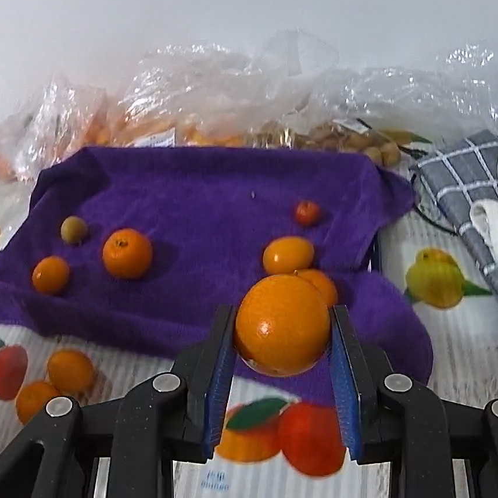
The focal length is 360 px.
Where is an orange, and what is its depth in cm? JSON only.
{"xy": [282, 317], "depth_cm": 10.2}
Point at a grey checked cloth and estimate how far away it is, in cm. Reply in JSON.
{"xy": [457, 173], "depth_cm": 30.8}
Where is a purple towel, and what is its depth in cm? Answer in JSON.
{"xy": [208, 210], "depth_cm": 33.9}
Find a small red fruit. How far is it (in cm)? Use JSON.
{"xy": [308, 212], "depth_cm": 30.6}
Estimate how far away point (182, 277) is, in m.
0.279
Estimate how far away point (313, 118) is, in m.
0.363
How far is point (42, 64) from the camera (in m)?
0.436
